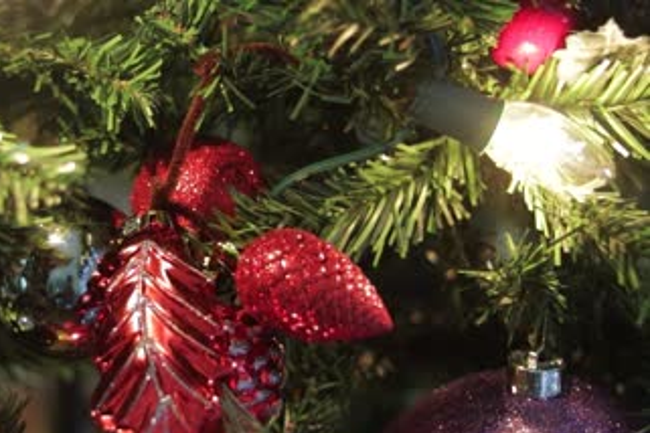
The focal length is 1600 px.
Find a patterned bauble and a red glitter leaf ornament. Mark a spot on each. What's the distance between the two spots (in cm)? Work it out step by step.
Patterned bauble: at (308, 288), depth ≈ 40.0 cm
Red glitter leaf ornament: at (156, 355), depth ≈ 37.8 cm
Difference in the image plane ≈ 4.1 cm
Depth difference = 40.0 − 37.8 = 2.2 cm
Straight-line distance = √(difference in the image plane² + depth difference²) = √(4.1² + 2.2²) = 4.7 cm
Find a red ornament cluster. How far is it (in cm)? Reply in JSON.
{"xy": [197, 328], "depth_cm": 39.0}
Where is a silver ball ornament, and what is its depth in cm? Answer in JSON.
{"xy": [51, 276], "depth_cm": 44.1}
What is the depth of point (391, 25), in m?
0.375
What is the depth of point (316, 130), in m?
0.541
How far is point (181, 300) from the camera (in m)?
0.393
